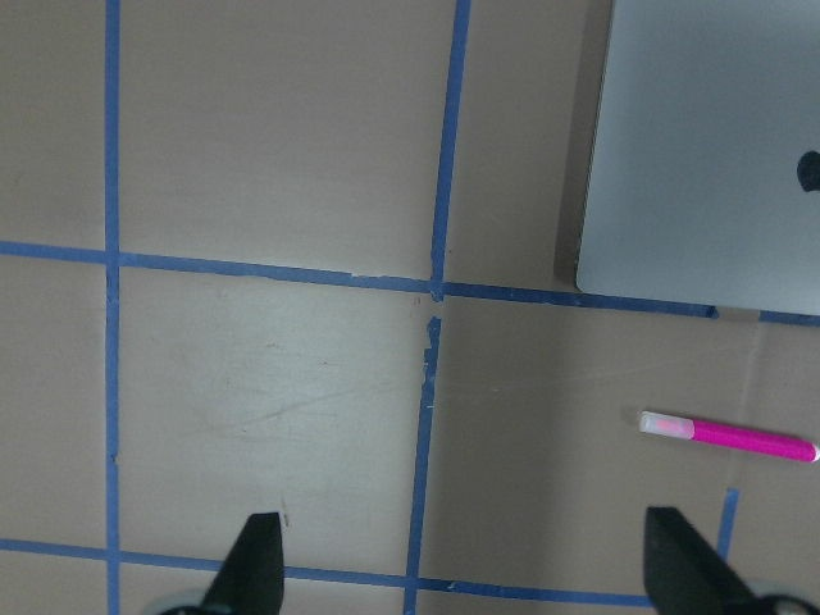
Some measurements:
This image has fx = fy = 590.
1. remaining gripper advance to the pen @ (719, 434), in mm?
274 millimetres.
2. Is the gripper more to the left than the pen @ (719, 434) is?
Yes.
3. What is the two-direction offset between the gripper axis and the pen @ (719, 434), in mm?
Right: 212 millimetres, down: 66 millimetres.
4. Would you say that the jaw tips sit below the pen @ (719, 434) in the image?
Yes.
